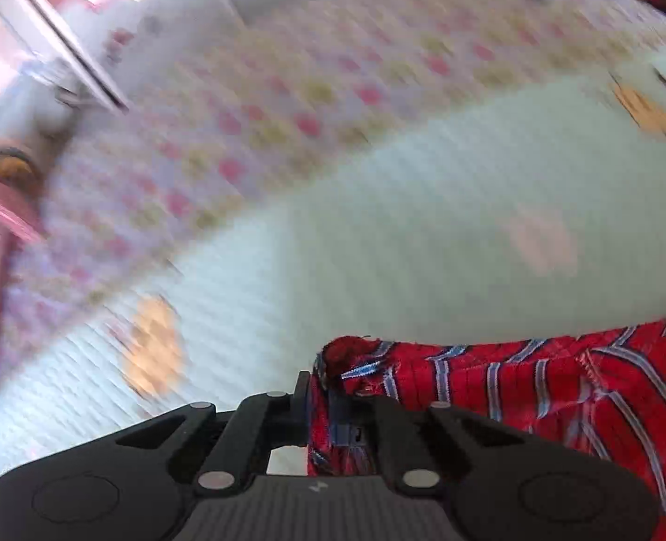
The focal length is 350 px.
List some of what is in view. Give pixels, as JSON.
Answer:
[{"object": "red striped garment", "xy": [534, 389]}]

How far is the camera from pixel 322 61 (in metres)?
0.492

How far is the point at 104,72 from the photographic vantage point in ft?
4.115

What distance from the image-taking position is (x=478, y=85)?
0.354 meters

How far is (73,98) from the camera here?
4.148 ft

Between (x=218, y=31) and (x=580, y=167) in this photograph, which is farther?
(x=218, y=31)

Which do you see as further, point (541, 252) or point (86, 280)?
point (86, 280)

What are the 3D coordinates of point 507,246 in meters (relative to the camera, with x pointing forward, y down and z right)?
(0.243, -0.020, 0.132)

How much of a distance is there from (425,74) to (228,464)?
46.6cm

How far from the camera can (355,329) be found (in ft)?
0.817

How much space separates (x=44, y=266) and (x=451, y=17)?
0.880m

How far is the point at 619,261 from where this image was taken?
0.204 m

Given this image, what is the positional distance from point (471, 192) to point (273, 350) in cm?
20.8

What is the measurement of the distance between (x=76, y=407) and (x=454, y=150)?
495 millimetres

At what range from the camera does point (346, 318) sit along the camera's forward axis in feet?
0.838

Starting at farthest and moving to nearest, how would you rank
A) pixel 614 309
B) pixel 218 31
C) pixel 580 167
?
1. pixel 218 31
2. pixel 580 167
3. pixel 614 309

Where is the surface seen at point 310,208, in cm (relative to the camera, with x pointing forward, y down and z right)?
(32.2, -5.7, -2.0)

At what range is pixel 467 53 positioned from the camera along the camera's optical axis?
397mm
